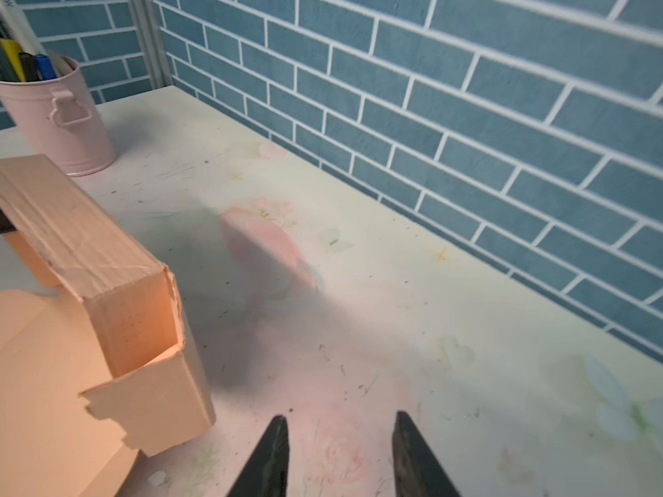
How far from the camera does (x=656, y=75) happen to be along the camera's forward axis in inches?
9.72

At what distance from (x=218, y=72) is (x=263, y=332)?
1.670 feet

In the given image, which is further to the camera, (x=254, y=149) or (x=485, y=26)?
(x=254, y=149)

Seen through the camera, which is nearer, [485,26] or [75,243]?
[75,243]

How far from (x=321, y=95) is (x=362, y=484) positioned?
1.514 ft

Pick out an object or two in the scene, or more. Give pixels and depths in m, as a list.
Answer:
- cup (59, 116): 0.383 m

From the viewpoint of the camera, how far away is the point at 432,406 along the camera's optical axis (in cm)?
27.7

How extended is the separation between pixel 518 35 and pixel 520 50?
0.48 inches

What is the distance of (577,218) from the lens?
0.33 metres

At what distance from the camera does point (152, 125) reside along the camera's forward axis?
1.809 ft

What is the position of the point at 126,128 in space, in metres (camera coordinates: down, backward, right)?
(-0.196, -0.535, -0.360)

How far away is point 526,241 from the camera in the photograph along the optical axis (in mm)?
378

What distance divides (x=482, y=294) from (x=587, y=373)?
0.13 metres

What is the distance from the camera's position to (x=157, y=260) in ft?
0.52

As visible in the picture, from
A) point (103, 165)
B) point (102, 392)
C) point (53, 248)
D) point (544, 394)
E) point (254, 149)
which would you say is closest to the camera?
point (102, 392)

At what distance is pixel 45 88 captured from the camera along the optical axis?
364mm

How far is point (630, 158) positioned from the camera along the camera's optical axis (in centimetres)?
28.0

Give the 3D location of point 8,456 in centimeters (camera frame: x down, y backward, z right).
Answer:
(13.5, -20.5, -22.6)
